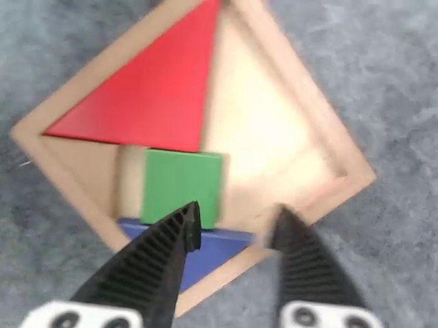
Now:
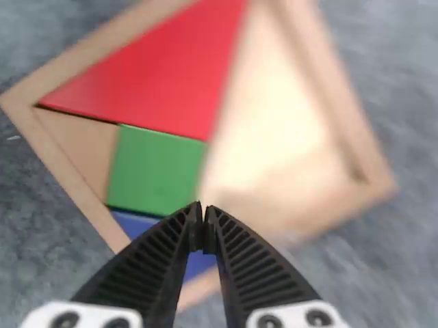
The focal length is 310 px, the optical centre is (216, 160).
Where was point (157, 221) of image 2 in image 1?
hidden
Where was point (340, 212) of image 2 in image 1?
[327, 208]
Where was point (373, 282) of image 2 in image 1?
[368, 272]
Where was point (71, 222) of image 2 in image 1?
[82, 235]
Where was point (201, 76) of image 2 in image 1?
[185, 94]
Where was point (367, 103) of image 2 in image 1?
[342, 104]
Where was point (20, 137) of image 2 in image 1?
[29, 163]
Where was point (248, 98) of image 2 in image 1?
[231, 110]
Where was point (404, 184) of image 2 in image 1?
[387, 176]
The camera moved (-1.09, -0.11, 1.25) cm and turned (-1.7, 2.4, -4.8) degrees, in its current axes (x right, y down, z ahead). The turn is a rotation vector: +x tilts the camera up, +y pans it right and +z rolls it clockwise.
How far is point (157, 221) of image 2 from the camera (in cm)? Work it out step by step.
In image 1: hidden, so can't triangulate
Depth by eye ~ 13.9 cm
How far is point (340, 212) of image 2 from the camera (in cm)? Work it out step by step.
In image 1: (327, 208)
Lens distortion: small
Without the rotation = (327, 208) rotated by (1.7, -2.4, 4.8) degrees = (308, 206)
Shift in x = 308 - 340 = -32 px
Pixels from centre = 308 - 216 = 92 px
Depth = (focal length * move right - pixels from centre * move ahead) / shift = (310 * (-1.09) - 92 * 1.25) / (-32) = (-337.9 - 115) / (-32) = -452.9 / (-32) = 14.2 cm
